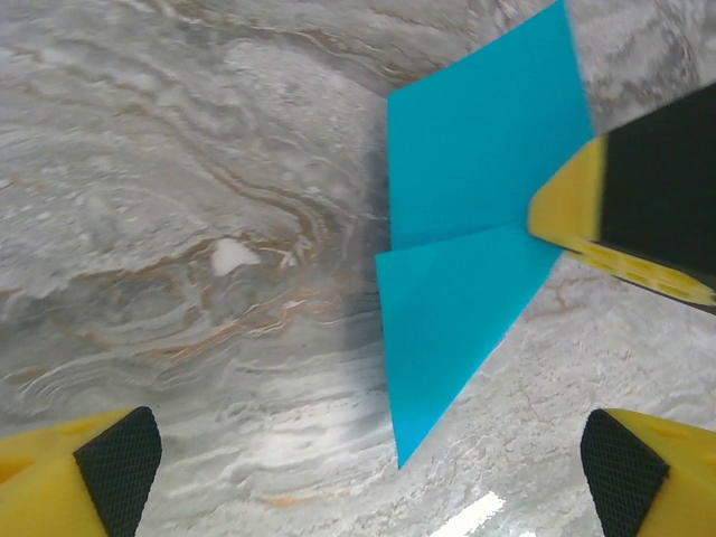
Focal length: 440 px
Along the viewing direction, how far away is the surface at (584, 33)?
14.0 inches.

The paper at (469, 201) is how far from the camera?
7.6 inches.

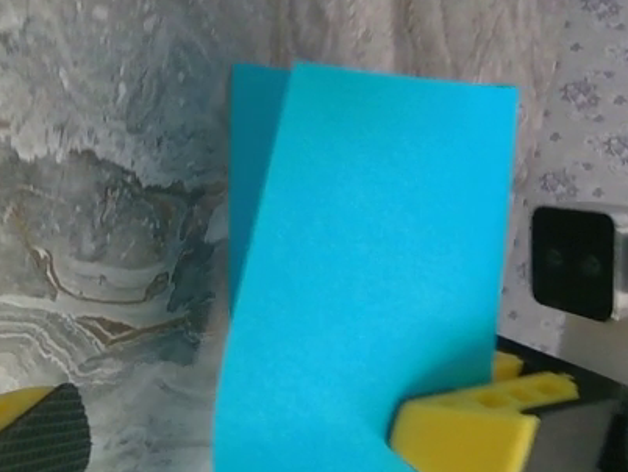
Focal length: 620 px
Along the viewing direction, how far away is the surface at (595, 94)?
27.6 inches.

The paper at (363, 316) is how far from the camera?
6.2 inches.

